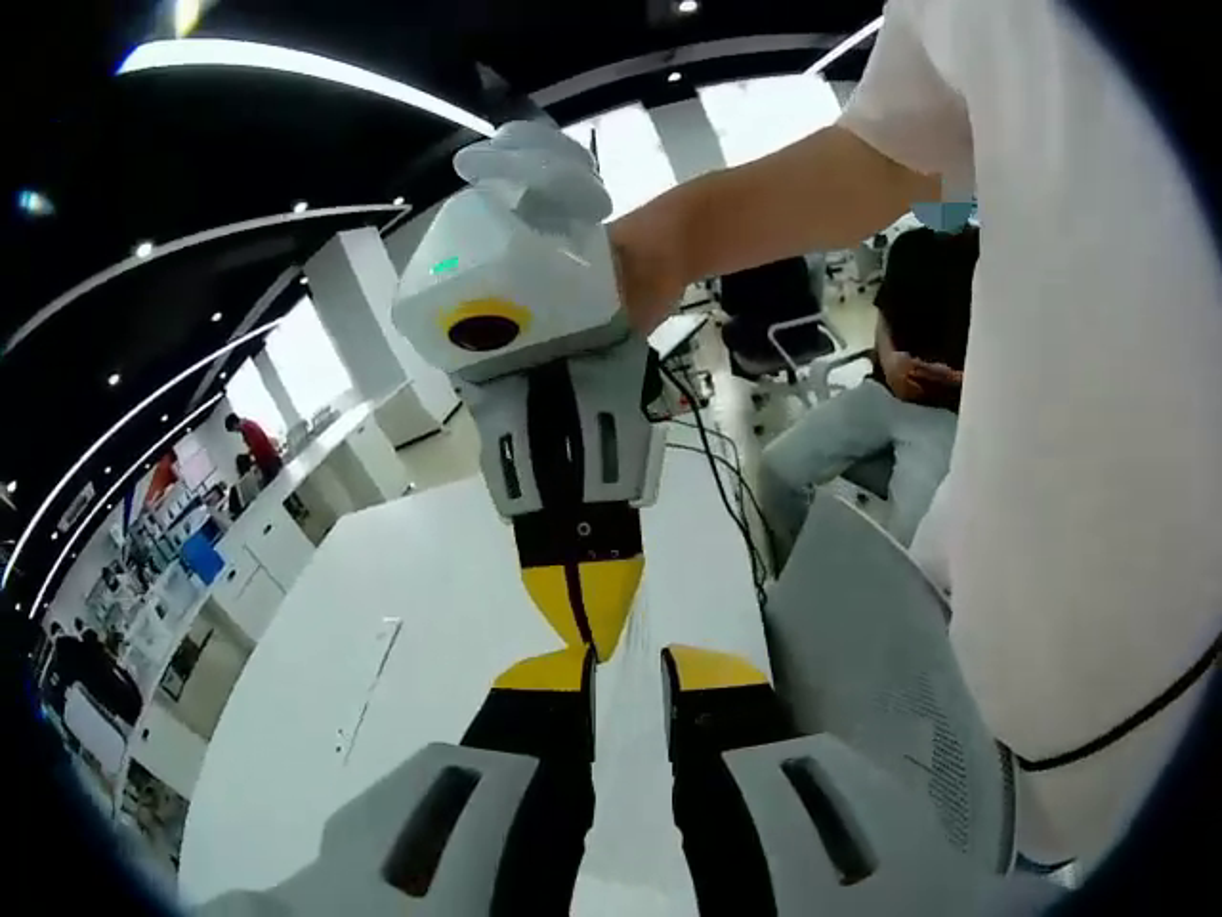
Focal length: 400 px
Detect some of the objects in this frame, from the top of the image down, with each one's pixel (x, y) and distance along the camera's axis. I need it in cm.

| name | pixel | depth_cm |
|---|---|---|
| black office chair | [776, 323] | 157.0 |
| white cabinet | [367, 465] | 271.3 |

